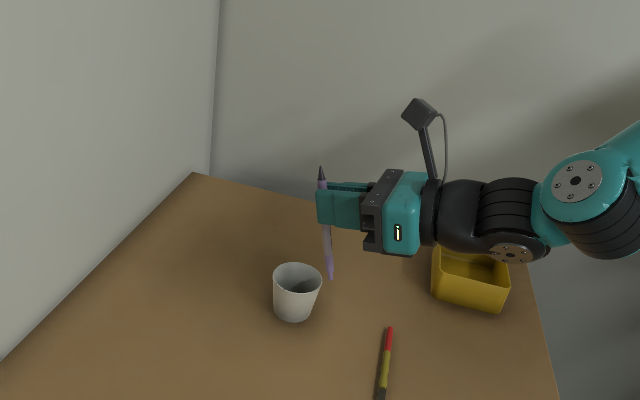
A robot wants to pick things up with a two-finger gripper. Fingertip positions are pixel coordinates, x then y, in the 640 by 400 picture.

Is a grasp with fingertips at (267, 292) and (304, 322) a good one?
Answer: Yes

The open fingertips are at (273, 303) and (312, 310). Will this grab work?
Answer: No

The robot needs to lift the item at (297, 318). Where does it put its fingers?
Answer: [[261, 302], [323, 311]]

